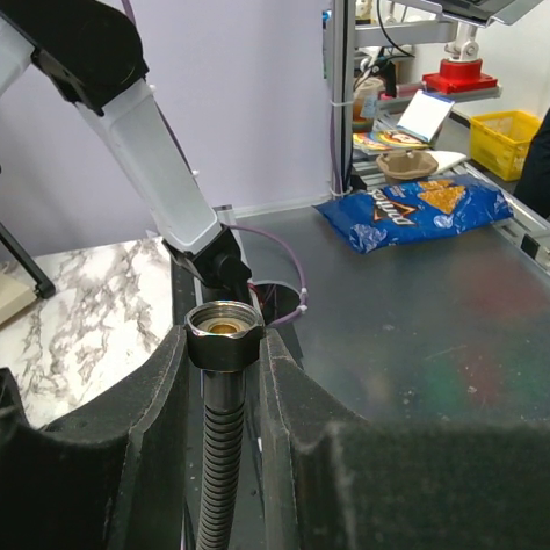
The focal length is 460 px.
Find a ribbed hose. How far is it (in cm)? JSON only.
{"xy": [224, 426], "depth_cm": 14.9}
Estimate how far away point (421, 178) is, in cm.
86.1
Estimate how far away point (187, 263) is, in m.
0.536
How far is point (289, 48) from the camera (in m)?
0.732
